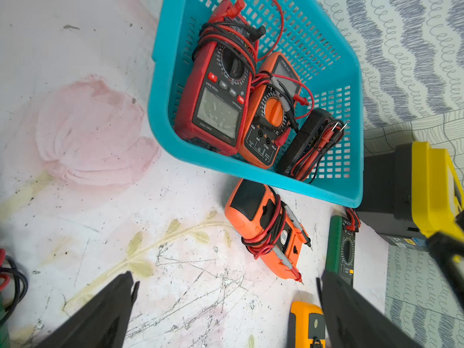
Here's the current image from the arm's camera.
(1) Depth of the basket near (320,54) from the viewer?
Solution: Around 355 mm.
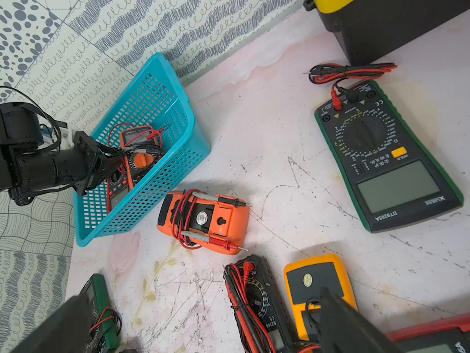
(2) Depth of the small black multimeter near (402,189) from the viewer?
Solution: Around 259 mm.
